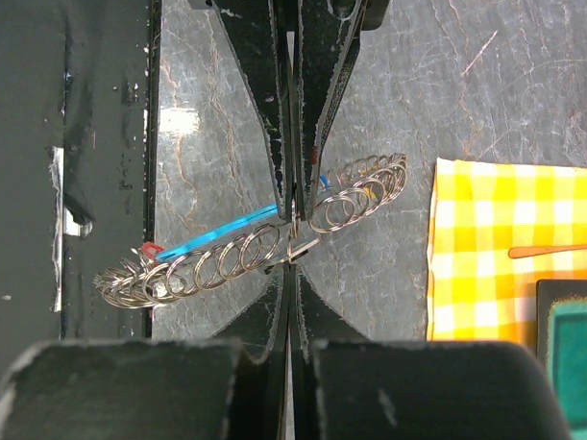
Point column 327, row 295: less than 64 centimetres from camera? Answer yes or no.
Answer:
Yes.
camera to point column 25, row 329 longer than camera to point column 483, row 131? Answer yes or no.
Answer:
No.
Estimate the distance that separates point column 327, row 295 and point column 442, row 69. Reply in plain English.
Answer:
roughly 25.0 centimetres
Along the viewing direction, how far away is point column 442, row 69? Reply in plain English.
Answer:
I'd estimate 37.2 centimetres.
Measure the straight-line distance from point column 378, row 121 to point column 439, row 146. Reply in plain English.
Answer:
Close to 6.9 centimetres.
